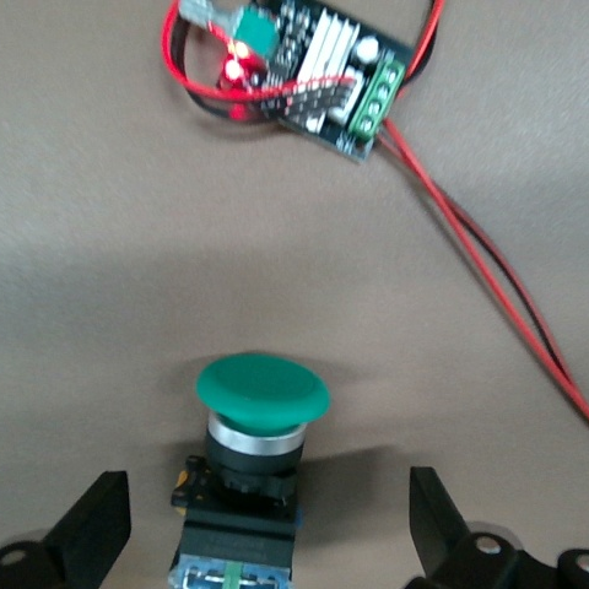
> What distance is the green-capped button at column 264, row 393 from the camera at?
133mm.
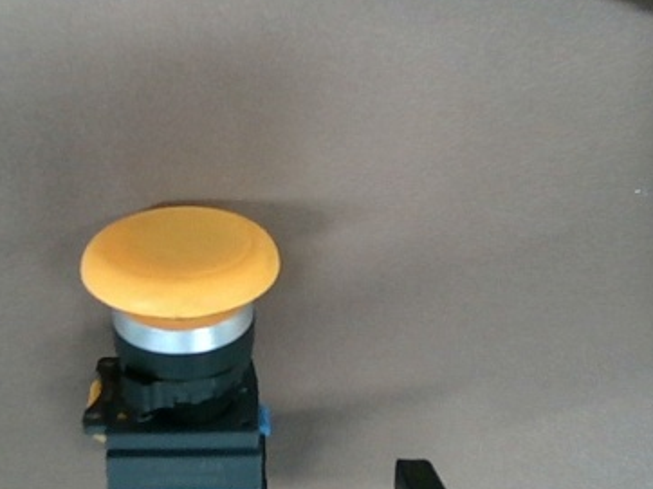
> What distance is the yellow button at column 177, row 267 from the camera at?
133mm.
